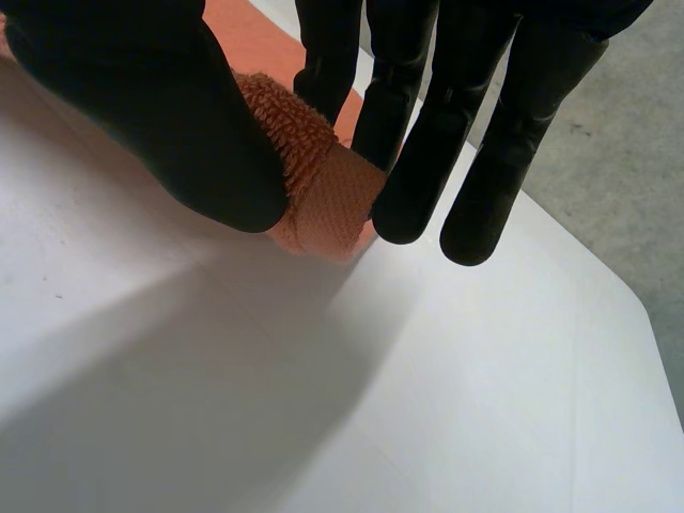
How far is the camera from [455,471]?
18.9 centimetres

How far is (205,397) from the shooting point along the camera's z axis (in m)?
0.146

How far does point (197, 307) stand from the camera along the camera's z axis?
0.547ft

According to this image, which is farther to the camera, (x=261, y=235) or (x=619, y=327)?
(x=619, y=327)

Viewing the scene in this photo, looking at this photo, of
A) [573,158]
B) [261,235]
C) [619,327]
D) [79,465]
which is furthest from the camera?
[573,158]

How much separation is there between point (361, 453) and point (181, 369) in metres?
0.078

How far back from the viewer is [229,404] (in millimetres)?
149

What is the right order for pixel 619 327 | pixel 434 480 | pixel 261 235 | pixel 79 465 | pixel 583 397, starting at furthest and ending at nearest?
pixel 619 327 > pixel 583 397 > pixel 261 235 > pixel 434 480 > pixel 79 465

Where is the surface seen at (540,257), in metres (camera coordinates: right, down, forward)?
(0.212, 0.004, 0.440)

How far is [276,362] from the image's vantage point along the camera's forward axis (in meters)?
0.171

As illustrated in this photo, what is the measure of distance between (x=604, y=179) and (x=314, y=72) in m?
0.565

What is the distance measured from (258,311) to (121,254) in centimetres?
5.9

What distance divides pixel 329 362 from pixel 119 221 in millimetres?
107

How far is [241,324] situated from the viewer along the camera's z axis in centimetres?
17.3

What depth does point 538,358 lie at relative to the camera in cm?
29.6

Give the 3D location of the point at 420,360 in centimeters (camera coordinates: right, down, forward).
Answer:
(4.4, 5.7, 22.4)

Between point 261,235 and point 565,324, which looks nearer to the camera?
point 261,235

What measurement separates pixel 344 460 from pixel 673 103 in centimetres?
59.7

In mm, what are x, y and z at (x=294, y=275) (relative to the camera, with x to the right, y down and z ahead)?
(-22, 11, 211)

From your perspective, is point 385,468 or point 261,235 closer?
point 385,468

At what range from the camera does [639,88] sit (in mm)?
519

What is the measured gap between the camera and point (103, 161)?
188 mm

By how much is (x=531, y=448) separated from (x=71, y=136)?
11.05 inches
